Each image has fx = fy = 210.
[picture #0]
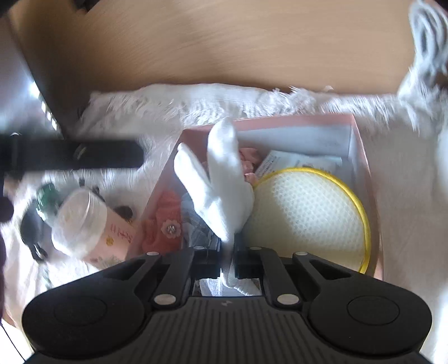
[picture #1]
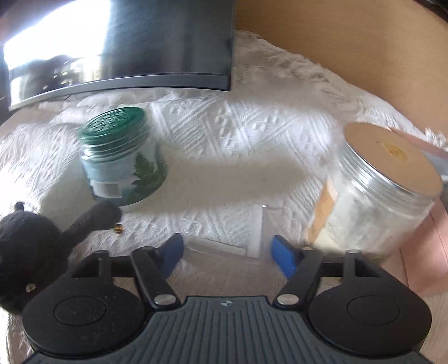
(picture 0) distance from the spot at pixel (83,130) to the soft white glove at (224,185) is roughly 0.378 m
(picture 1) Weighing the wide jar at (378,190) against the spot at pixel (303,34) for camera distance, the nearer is the wide jar at (378,190).
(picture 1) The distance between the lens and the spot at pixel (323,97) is 0.239 m.
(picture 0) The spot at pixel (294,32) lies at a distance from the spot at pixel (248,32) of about 0.055 m.
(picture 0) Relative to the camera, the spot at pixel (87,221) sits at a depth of 0.161 m.
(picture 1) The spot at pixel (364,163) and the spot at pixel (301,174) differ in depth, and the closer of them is the spot at pixel (364,163).
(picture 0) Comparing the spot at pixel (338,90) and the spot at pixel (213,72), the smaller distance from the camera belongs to the spot at pixel (338,90).
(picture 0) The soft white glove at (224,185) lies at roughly 0.121 m from the camera.
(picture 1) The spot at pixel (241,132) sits 0.245 m from the camera.
